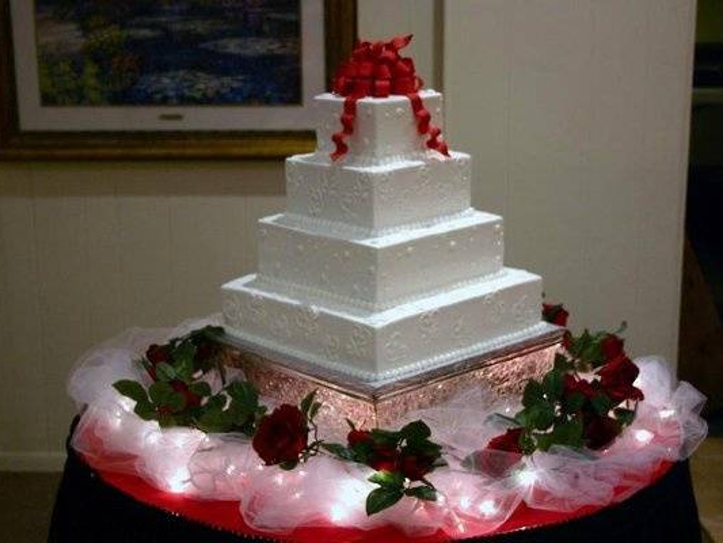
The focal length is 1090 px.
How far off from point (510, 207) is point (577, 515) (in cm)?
198

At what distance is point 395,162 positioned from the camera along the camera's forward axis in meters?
2.35

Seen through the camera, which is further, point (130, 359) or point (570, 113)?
point (570, 113)

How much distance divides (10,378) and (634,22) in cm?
263

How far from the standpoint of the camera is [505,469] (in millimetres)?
2032

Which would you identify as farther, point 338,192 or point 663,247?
point 663,247

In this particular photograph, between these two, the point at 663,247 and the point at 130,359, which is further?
the point at 663,247

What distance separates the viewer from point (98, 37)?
380 cm

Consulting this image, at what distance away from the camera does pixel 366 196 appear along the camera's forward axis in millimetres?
2291

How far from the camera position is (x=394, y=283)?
2.29 metres

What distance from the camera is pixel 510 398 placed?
246cm

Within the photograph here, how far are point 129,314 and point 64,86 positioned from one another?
0.86 m

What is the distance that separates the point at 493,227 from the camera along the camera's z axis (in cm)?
250

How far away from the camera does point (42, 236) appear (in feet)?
13.1

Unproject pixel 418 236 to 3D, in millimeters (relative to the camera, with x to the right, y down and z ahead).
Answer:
(122, -74, 2322)

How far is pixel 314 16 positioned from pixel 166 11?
0.51 m

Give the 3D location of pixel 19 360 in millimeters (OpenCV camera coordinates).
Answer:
(-1294, 336, 4121)

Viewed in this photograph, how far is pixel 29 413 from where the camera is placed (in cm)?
416

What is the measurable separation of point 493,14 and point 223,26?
0.93 metres

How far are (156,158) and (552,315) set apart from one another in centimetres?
174

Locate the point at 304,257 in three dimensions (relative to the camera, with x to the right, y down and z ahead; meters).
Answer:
(-0.13, -0.03, 2.43)
